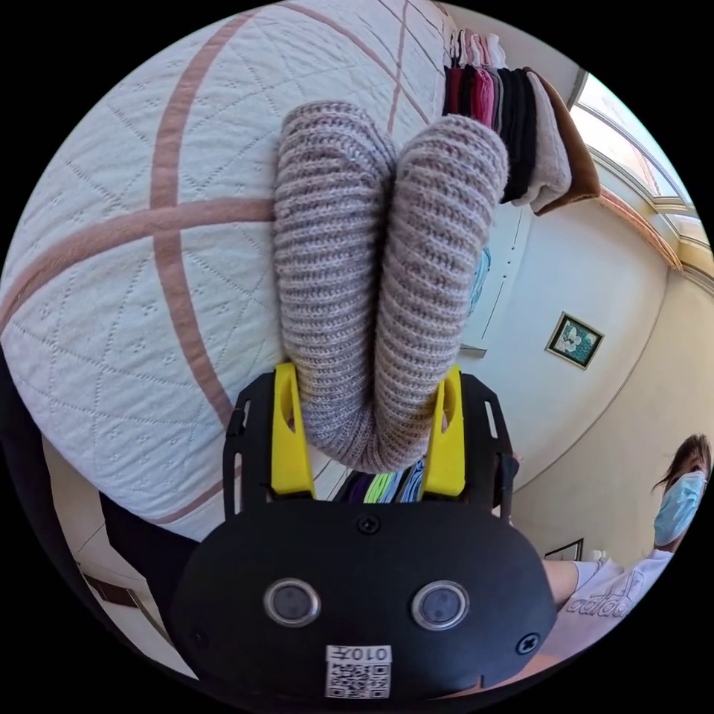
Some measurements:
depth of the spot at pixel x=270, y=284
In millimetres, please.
131
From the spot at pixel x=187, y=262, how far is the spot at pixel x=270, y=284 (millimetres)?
61
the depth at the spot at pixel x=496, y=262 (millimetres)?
1662
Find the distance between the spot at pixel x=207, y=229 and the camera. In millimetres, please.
76
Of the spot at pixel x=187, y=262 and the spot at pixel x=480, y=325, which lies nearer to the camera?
spot at pixel x=187, y=262
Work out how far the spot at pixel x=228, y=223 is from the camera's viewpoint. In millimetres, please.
85
